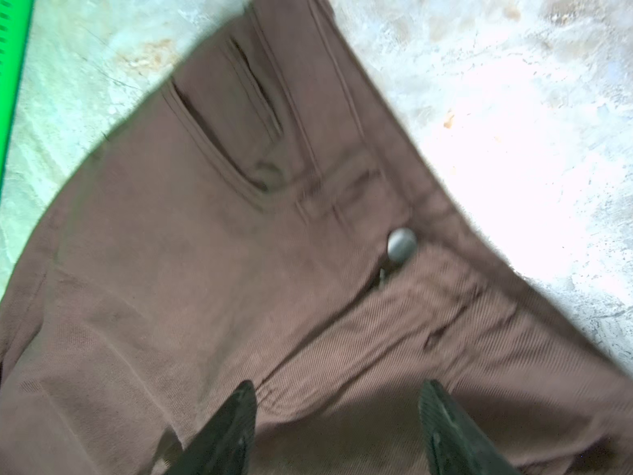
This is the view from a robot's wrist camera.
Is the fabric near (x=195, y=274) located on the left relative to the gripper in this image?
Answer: yes
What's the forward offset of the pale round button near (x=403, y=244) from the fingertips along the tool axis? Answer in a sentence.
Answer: The fingertips would draw level with the pale round button near (x=403, y=244) after a forward move of 8.4 centimeters.
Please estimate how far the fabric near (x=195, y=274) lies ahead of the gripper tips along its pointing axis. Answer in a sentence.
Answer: Counting only the direction the gripper points, the fabric near (x=195, y=274) is ahead of the jaw tips by 9.9 centimeters.
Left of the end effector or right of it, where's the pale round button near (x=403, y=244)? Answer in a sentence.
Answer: Relative to the gripper, the pale round button near (x=403, y=244) is on the right.
